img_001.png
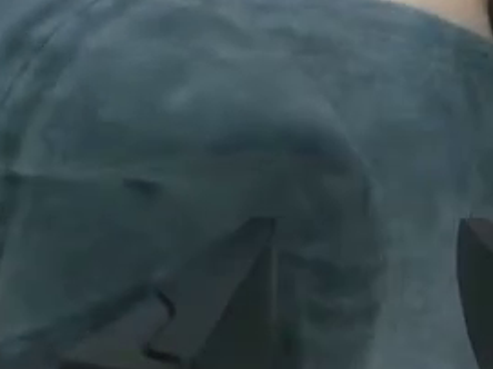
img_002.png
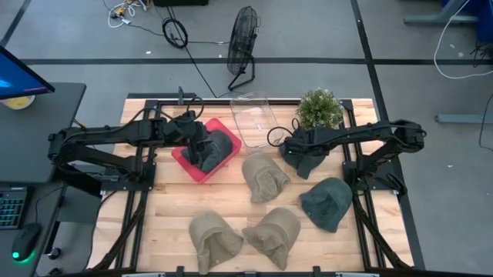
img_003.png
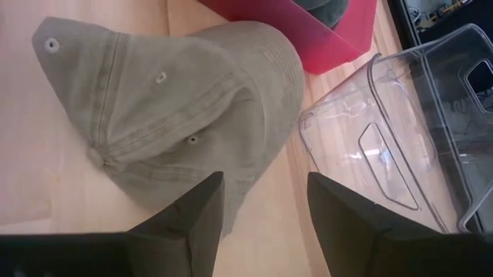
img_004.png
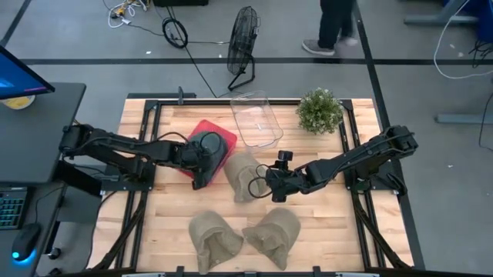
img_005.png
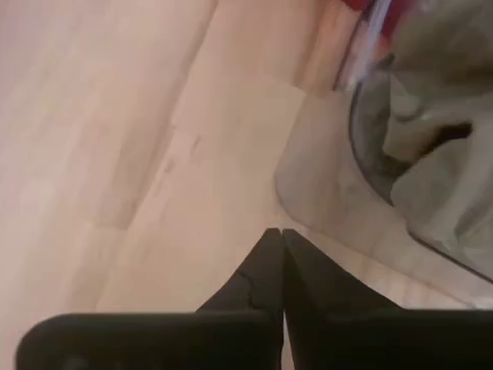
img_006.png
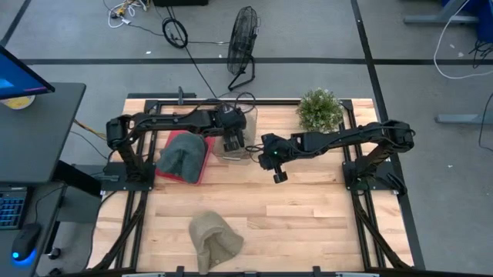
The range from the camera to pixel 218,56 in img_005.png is 235 mm.
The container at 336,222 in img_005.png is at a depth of 235 mm.
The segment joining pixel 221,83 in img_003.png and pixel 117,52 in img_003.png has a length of 62 mm.
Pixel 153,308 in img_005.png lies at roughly 191 mm from the camera.
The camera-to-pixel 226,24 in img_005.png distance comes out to 241 mm.
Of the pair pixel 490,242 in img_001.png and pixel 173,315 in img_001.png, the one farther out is pixel 490,242 in img_001.png.
